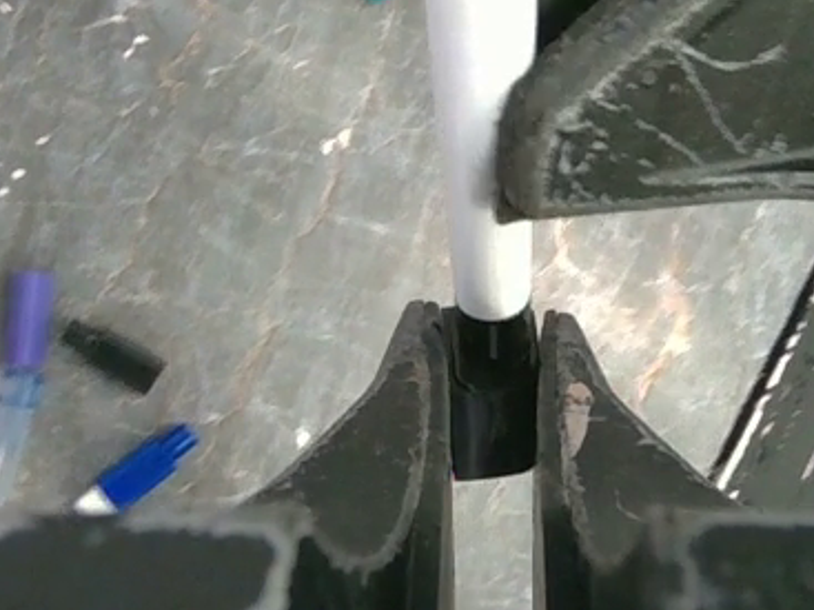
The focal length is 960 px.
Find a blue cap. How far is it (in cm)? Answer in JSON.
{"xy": [134, 475], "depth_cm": 31.2}
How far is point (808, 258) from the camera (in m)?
0.441
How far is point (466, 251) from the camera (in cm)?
10.2
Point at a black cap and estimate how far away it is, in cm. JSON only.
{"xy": [107, 349], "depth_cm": 31.5}
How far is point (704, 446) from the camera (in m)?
0.412
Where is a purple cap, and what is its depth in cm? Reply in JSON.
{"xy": [29, 282], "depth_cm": 30.5}
